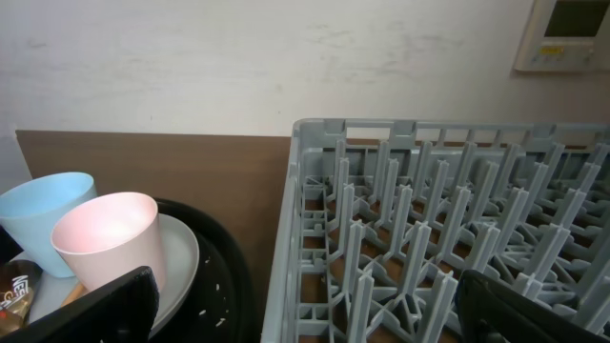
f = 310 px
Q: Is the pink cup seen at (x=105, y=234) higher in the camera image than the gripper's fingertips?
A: yes
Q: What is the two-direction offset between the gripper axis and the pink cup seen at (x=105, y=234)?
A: 18.2 centimetres left; 10.0 centimetres down
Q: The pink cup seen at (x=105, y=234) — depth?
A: about 28.2 centimetres
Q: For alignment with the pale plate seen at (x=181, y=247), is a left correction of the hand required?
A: yes
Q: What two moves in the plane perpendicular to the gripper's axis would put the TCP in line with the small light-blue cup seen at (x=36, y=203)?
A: 26.5 centimetres left; 8.4 centimetres down
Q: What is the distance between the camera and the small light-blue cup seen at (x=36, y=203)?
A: about 30.3 centimetres
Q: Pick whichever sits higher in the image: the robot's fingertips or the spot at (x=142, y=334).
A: the robot's fingertips
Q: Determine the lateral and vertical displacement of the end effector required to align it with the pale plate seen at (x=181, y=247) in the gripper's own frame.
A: 13.2 centimetres left; 14.3 centimetres down
